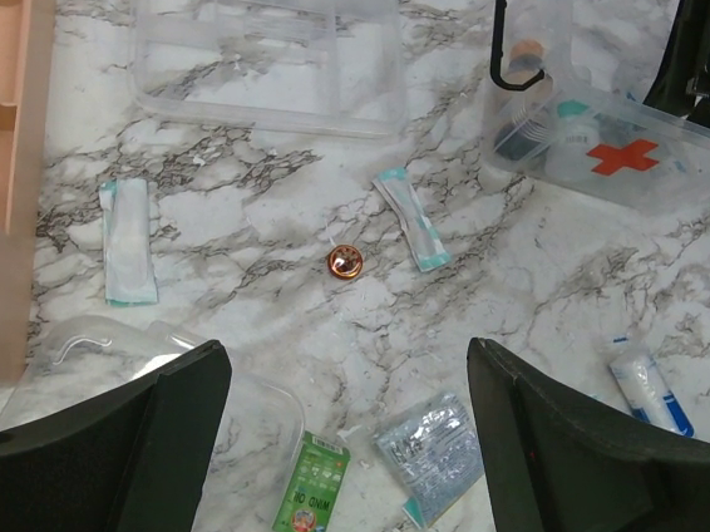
1. which of the green box @ (309, 501) and the small orange disc @ (345, 260) does the camera see from farther away
Looks like the small orange disc.
2. width check, the small orange disc @ (345, 260) vs 40 millimeters: is it wider
Nope
3. How far is the red cross @ (612, 157) from me, looking through this camera?
Roughly 394 millimeters.
4. what is distance between the red cross @ (612, 157) and the green box @ (309, 501)
I'd say 346 millimeters.
